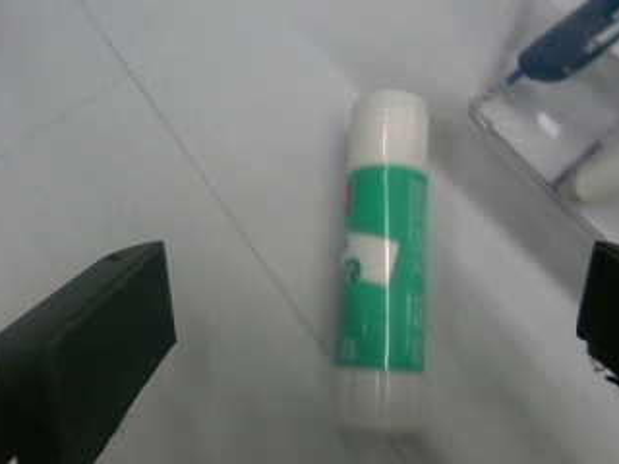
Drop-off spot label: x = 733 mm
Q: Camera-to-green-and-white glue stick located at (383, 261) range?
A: 113 millimeters.
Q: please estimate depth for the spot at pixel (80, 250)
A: 153 millimeters.
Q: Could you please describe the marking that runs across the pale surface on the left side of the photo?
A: A thin, dark line runs diagonally across the surface, with a fainter line branching off it.
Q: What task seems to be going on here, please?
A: The gripper seems to be getting ready to pick up the item lying between its fingers, perhaps to put it in the clear container.
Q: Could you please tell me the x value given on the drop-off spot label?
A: 733 mm
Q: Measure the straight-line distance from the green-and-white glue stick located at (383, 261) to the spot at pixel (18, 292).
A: 127 millimeters.
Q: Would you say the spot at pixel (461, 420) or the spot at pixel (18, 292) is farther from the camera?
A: The spot at pixel (18, 292).
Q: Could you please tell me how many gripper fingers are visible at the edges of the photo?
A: Two gripper fingers are visible, one on each side.
